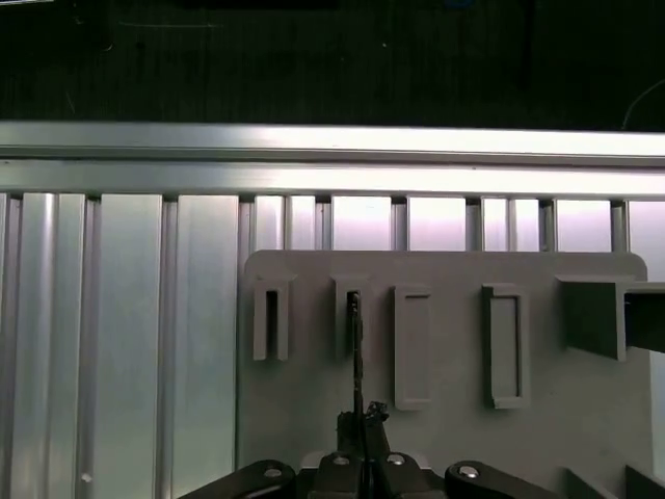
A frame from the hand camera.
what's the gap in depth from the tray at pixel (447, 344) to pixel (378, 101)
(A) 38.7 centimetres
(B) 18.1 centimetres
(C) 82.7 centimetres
(C) 82.7 centimetres
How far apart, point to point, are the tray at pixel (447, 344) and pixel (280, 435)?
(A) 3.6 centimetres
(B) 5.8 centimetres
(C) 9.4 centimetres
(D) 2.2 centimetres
(C) 9.4 centimetres
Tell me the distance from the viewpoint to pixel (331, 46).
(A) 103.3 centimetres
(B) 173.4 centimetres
(A) 103.3 centimetres
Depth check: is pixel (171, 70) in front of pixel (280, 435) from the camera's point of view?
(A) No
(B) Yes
(A) No
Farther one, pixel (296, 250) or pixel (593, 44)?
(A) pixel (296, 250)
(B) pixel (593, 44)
(B) pixel (593, 44)
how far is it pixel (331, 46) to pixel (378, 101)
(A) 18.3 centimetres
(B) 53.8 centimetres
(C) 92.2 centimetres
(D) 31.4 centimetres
(A) 18.3 centimetres
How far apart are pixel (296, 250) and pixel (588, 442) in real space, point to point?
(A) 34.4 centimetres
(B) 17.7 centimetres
(B) 17.7 centimetres
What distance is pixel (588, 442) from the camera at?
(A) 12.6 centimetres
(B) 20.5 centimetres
(B) 20.5 centimetres
